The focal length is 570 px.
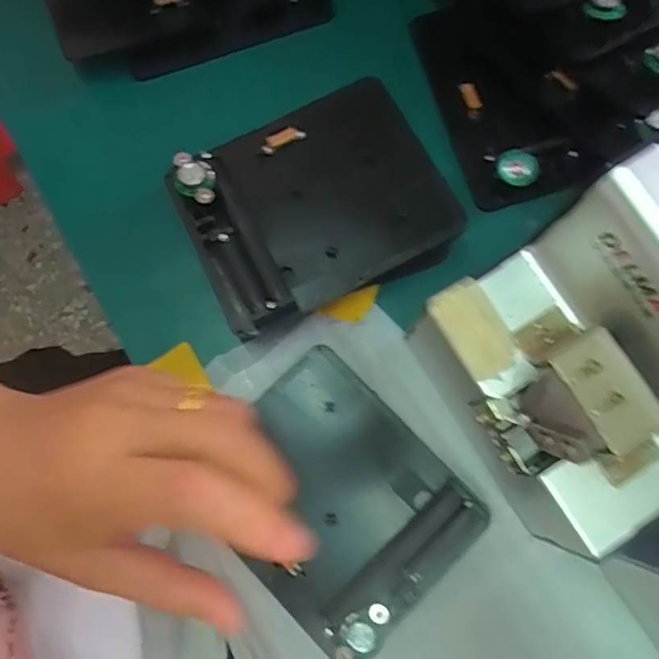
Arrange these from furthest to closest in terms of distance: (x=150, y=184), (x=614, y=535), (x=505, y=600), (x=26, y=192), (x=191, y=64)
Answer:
(x=26, y=192) → (x=150, y=184) → (x=191, y=64) → (x=505, y=600) → (x=614, y=535)

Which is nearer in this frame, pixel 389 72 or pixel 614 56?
pixel 614 56

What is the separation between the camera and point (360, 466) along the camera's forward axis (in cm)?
30.9

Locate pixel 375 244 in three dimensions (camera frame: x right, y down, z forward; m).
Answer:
(0.024, -0.045, 0.302)

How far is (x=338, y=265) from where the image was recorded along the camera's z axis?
302 millimetres

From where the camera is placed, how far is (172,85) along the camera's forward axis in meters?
0.36

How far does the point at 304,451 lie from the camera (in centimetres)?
30.9

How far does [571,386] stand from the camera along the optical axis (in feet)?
0.71

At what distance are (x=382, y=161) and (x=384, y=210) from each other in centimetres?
2.9

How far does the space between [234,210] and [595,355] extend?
18.8 cm

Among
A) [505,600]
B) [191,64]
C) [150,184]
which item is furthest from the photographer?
[150,184]

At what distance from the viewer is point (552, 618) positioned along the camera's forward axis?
28.9 centimetres

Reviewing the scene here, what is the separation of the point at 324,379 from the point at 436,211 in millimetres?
108

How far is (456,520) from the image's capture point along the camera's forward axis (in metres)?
0.29

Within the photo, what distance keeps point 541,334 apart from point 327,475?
13.7cm

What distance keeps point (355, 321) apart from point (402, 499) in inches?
3.95

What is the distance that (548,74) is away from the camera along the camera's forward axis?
32.5 centimetres

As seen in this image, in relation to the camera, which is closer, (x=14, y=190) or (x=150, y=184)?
(x=150, y=184)

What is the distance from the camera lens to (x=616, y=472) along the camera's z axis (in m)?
0.23

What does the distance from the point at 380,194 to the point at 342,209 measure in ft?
0.07

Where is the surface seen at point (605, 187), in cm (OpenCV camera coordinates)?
(9.2, -4.7, 19.0)

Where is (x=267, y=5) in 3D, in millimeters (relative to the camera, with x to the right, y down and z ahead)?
(-38, -199, 353)
